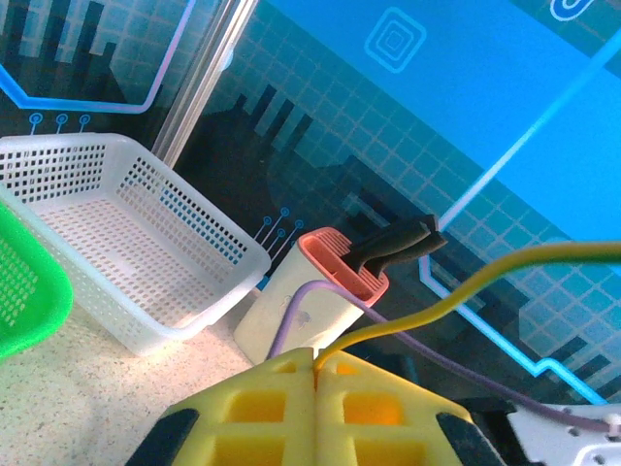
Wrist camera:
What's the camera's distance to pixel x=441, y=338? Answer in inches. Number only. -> 26.6
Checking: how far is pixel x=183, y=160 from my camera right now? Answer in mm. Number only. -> 779
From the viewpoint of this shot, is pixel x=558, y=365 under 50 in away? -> Yes.
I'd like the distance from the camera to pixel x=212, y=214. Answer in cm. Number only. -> 62.8
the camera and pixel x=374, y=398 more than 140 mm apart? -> No.
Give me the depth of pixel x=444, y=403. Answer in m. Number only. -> 0.065
